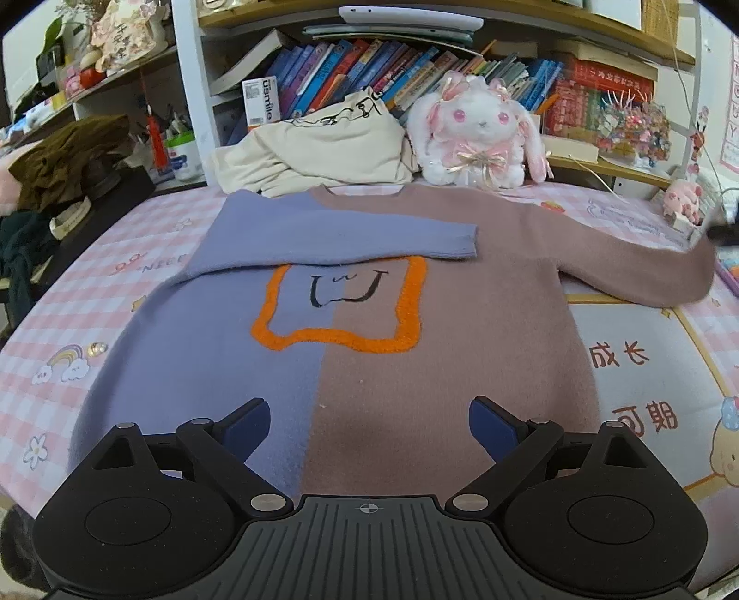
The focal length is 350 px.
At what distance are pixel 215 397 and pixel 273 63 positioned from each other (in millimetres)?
599

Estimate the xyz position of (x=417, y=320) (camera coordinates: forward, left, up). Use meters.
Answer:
(0.256, -0.035, -0.002)

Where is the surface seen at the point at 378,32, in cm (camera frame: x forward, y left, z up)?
(41.3, -1.3, 46.0)

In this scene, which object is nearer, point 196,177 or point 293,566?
point 293,566

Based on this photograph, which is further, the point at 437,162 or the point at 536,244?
the point at 437,162

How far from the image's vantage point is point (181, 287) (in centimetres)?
31.2

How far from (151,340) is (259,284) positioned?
0.11m

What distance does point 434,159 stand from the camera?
45.7 centimetres

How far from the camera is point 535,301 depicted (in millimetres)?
264

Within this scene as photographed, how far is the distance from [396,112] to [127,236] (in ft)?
1.68

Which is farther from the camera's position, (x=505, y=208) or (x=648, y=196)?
(x=648, y=196)

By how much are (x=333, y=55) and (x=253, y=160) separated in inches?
9.46

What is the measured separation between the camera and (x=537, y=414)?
190 mm

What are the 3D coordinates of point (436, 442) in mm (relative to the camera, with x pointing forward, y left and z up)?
(183, -37, -70)

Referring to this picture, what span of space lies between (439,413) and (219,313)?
20.0 cm

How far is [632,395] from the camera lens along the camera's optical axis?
0.20 meters

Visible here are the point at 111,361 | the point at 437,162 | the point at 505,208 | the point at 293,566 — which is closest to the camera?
the point at 293,566

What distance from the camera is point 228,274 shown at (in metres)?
0.32

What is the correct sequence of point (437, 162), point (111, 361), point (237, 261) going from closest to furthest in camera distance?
point (111, 361) → point (237, 261) → point (437, 162)

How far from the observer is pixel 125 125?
0.52 metres

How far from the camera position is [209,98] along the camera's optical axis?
468 millimetres

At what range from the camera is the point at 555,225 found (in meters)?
0.35

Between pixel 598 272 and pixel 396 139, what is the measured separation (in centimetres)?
35.5
